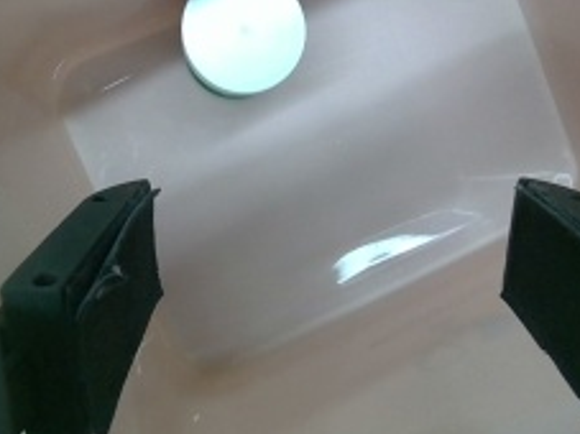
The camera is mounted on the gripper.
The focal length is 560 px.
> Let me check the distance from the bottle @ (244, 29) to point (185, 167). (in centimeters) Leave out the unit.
7.4
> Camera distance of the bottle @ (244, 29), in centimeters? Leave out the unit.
17.3
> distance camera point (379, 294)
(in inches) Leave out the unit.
10.0
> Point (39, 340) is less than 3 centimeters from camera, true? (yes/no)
No
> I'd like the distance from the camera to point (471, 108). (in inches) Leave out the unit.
9.8
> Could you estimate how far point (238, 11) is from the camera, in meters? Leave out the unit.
0.172
